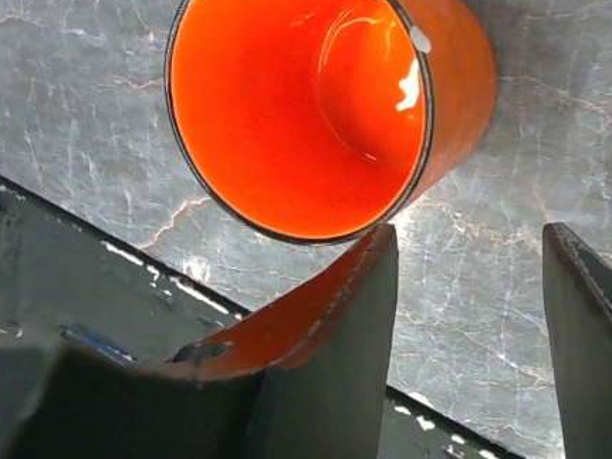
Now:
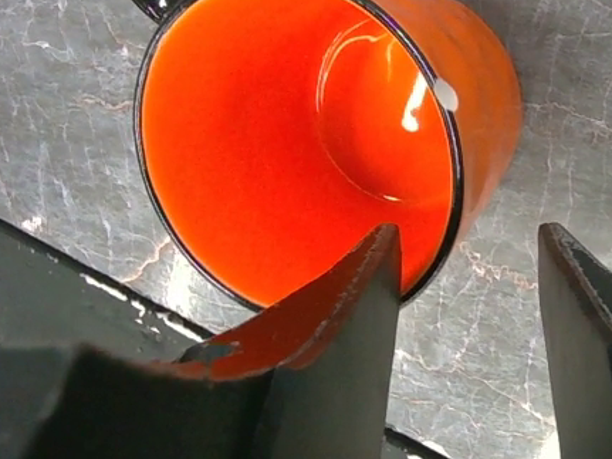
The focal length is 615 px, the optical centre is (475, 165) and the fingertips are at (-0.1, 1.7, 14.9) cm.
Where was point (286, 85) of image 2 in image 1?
[294, 53]
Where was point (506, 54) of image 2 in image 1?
[483, 33]
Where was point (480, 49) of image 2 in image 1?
[460, 26]
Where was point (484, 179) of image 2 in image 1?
[454, 135]
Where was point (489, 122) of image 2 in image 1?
[464, 89]
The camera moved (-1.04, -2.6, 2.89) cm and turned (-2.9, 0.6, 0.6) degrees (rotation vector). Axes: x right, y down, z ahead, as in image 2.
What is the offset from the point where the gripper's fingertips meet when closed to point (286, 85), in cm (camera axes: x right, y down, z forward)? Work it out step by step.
Same point in image 1: (294, 53)
Lens distortion: small
Without the rotation = (294, 53) rotated by (2.9, -0.6, -0.6) degrees = (284, 22)
Parallax in y = 22 − 85 = -63 px
Pixels from centre = 22 − 165 = -143 px
Depth = (focal length × move down − pixels from centre × move ahead) ÷ parallax = (615 × (-2.6) − (-143) × 2.89) ÷ (-63) = (-1599 − (-413.27)) ÷ (-63) = -1185.73 ÷ (-63) = 18.8 cm
Right of the camera = (x − centre x) × depth ÷ focal length = (286 − 475) × 18.8 ÷ 615 = -5.8 cm
Down from the camera = (y − centre y) × depth ÷ focal length = (85 − 165) × 18.8 ÷ 615 = -2.4 cm
From the fingertips = (right, down, depth) − fingertips = (-5.8, -2.4, 18.8) − (-0.1, 1.7, 14.9) = (-5.7, -4.1, 3.9) cm
Between the fingers? no
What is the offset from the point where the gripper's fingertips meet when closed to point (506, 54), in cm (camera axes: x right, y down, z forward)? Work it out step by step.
Same point in image 1: (483, 33)
Lens distortion: small
Without the rotation = (483, 33) rotated by (2.9, -0.6, -0.6) degrees = (475, 0)
Parallax in y = 0 − 54 = -54 px
Pixels from centre = 0 − 165 = -165 px
Depth = (focal length × move down − pixels from centre × move ahead) ÷ parallax = (615 × (-2.6) − (-165) × 2.89) ÷ (-54) = (-1599 − (-476.85)) ÷ (-54) = -1122.15 ÷ (-54) = 20.8 cm
Right of the camera = (x − centre x) × depth ÷ focal length = (506 − 475) × 20.8 ÷ 615 = 1.0 cm
Down from the camera = (y − centre y) × depth ÷ focal length = (54 − 165) × 20.8 ÷ 615 = -3.8 cm
From the fingertips = (right, down, depth) − fingertips = (1.0, -3.8, 20.8) − (-0.1, 1.7, 14.9) = (1.1, -5.5, 5.9) cm
Between the fingers? no
